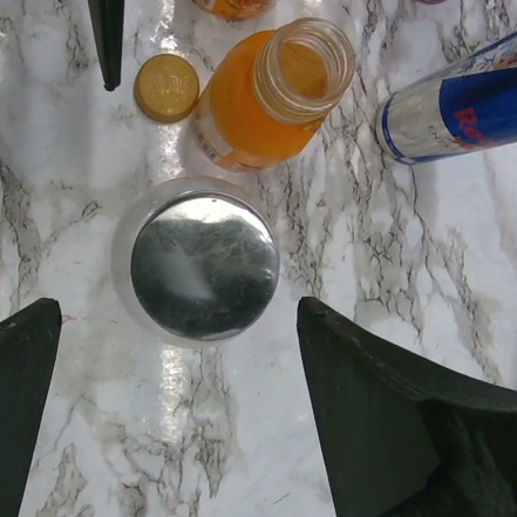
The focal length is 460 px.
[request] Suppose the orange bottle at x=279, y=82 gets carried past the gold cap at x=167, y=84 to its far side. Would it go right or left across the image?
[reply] Left.
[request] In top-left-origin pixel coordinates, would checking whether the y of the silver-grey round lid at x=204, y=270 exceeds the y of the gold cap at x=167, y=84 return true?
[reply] Yes.
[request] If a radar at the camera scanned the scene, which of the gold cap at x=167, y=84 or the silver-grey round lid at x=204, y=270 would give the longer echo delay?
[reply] The gold cap.
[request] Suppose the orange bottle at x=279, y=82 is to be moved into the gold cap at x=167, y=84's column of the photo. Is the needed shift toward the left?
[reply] Yes.
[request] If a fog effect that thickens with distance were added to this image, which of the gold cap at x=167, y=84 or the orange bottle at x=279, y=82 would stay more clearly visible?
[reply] The orange bottle.
